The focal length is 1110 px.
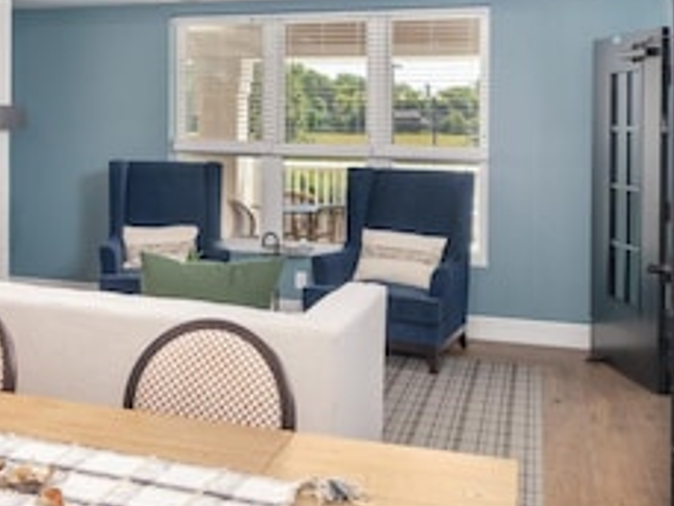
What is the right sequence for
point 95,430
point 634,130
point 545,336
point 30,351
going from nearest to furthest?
point 95,430, point 30,351, point 634,130, point 545,336

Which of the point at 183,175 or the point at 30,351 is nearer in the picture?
the point at 30,351

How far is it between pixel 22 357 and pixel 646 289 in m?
3.28

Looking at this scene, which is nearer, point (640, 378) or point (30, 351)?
point (30, 351)

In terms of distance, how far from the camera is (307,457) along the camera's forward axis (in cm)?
192

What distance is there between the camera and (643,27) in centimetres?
631

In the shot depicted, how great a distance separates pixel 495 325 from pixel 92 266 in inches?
101

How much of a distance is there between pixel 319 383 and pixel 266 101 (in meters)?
4.09

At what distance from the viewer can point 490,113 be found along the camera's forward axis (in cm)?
659

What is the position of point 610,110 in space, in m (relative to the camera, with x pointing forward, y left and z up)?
(6.02, -1.35, 0.73)

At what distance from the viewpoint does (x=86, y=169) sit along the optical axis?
717 cm

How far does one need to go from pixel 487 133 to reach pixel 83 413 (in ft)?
15.7

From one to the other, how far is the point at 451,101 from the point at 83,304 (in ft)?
12.7

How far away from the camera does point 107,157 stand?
7.14 m

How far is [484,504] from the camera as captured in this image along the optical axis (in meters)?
1.75

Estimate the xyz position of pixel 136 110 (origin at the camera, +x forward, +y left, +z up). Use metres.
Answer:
(7.07, 1.30, 0.93)

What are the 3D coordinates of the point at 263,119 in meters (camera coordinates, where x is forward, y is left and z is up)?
(6.91, 0.47, 0.83)

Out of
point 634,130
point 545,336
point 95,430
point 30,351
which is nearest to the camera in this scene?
point 95,430

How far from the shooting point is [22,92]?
7.25m

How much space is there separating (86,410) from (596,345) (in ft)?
15.0

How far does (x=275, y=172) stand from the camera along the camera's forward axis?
6917 mm

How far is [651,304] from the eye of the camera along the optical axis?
5.46m

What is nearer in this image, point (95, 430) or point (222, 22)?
point (95, 430)
